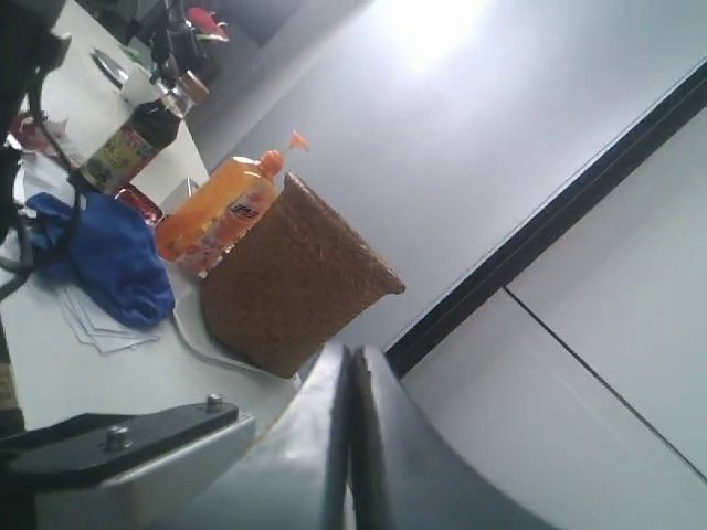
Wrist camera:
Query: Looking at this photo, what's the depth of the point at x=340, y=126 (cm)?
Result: 174.3 cm
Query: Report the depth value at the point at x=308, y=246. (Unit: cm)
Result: 72.6 cm
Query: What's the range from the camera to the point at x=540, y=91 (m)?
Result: 1.294 m
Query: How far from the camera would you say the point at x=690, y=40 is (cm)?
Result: 110.4 cm
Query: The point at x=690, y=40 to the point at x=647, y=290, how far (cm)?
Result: 51.2 cm
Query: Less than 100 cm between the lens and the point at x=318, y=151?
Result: no
